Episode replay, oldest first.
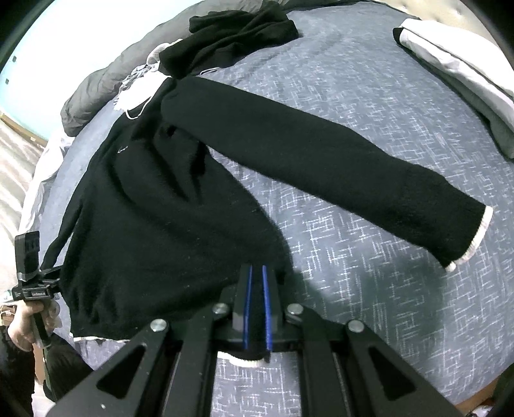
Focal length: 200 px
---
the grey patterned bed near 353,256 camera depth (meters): 0.14
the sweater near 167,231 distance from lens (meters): 0.21
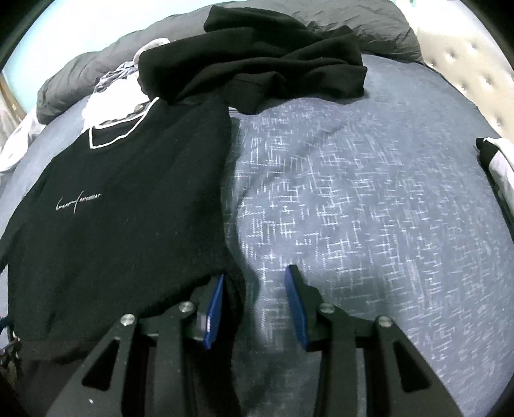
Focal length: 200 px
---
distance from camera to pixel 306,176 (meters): 0.17
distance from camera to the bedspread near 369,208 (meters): 0.15
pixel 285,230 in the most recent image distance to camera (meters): 0.15
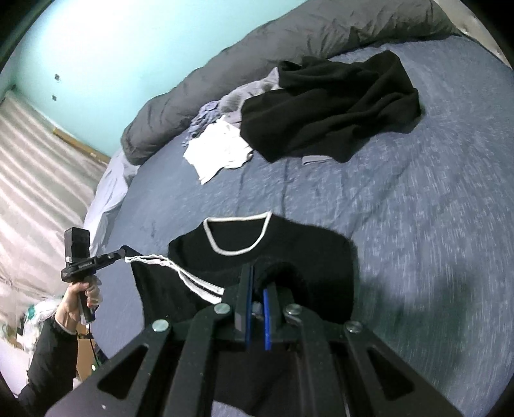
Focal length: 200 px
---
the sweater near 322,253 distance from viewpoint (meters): 0.25
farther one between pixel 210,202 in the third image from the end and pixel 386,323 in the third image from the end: pixel 210,202 in the third image from the end
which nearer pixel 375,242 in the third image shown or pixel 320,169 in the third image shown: pixel 375,242 in the third image shown
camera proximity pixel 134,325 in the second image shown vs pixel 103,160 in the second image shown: pixel 134,325 in the second image shown
